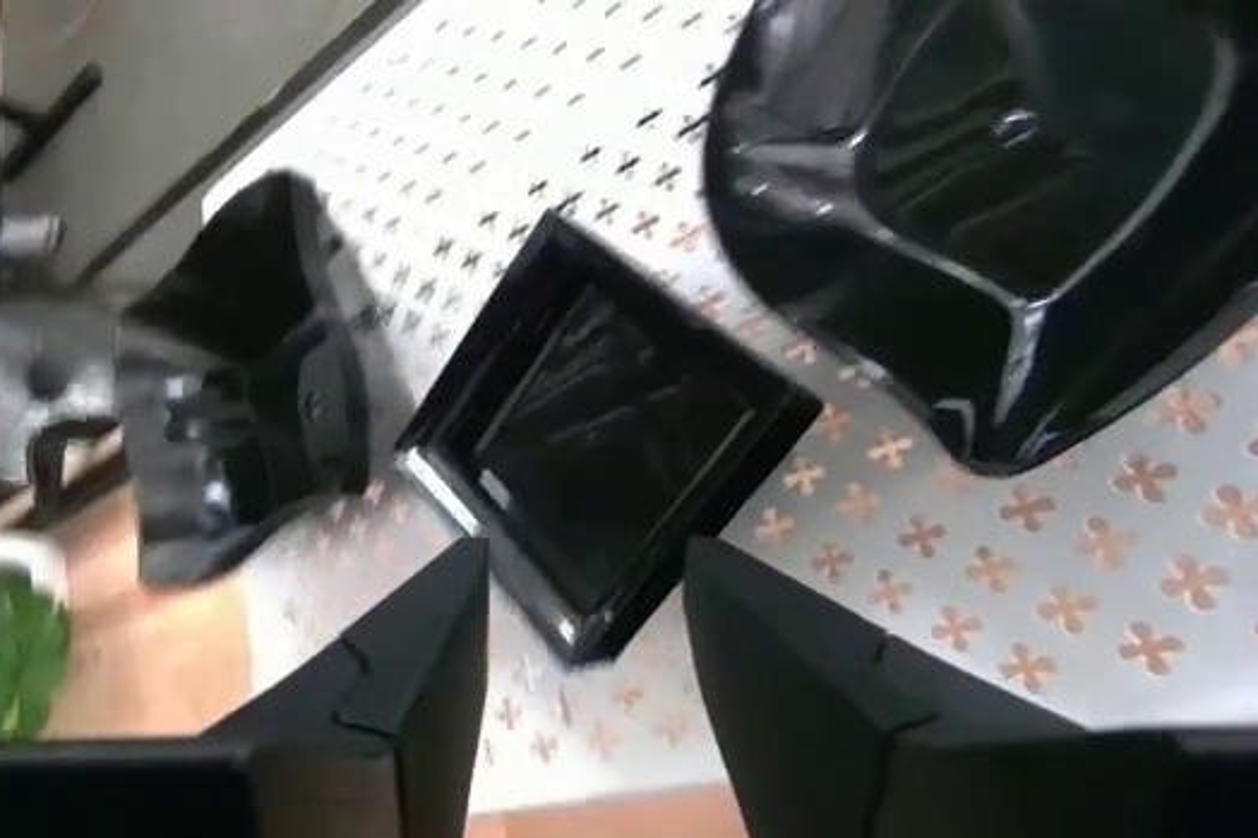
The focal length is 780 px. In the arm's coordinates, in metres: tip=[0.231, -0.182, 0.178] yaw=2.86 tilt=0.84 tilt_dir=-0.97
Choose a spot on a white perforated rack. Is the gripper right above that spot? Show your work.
White perforated rack: pixel (894, 517)
Where the gripper would land: (756, 555)
Offset right in the picture ~ 0.025 m
Offset up in the picture ~ 0.007 m
Picture right, in the arm's axes = (cos(yaw), sin(yaw)) = (cos(2.86), sin(2.86)) = (-0.961, 0.278)
Picture up, in the arm's axes = (-sin(yaw), cos(yaw)) = (-0.278, -0.961)
Move = offset right * picture right + offset up * picture up = 0.025 * (-0.961, 0.278) + 0.007 * (-0.278, -0.961) = (-0.026, 0.000) m
Target = tip + move = (0.231, -0.182) + (-0.026, 0.000) = (0.205, -0.182) m
Distance to move = sqrt((-0.026)**2 + 0.000**2) = 0.026 m
Lined up (within 0.02 m)? 0.026 >= 0.02, so no
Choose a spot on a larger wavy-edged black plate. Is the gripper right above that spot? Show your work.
Larger wavy-edged black plate: pixel (990, 217)
Where the gripper would land: (756, 555)
Offset right in the picture ~ 0.046 m
Offset up in the picture ~ 0.049 m
Picture right, in the arm's axes = (cos(yaw), sin(yaw)) = (cos(2.86), sin(2.86)) = (-0.961, 0.278)
Picture up, in the arm's axes = (-sin(yaw), cos(yaw)) = (-0.278, -0.961)
Move = offset right * picture right + offset up * picture up = 0.046 * (-0.961, 0.278) + 0.049 * (-0.278, -0.961) = (-0.058, -0.034) m
Target = tip + move = (0.231, -0.182) + (-0.058, -0.034) = (0.173, -0.216) m
Distance to move = sqrt((-0.058)**2 + (-0.034)**2) = 0.067 m
Lined up (within 0.02 m)? 0.067 >= 0.02, so no
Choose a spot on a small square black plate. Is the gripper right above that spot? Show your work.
Small square black plate: pixel (606, 457)
Where the gripper would land: (756, 555)
Offset right in the picture ~ -0.023 m
Offset up in the picture ~ 0.019 m
Picture right, in the arm's axes = (cos(yaw), sin(yaw)) = (cos(2.86), sin(2.86)) = (-0.961, 0.278)
Picture up, in the arm's axes = (-sin(yaw), cos(yaw)) = (-0.278, -0.961)
Move = offset right * picture right + offset up * picture up = -0.023 * (-0.961, 0.278) + 0.019 * (-0.278, -0.961) = (0.017, -0.025) m
Target = tip + move = (0.231, -0.182) + (0.017, -0.025) = (0.248, -0.207) m
Distance to move = sqrt(0.017**2 + (-0.025)**2) = 0.030 m
Lined up (within 0.02 m)? 0.030 >= 0.02, so no
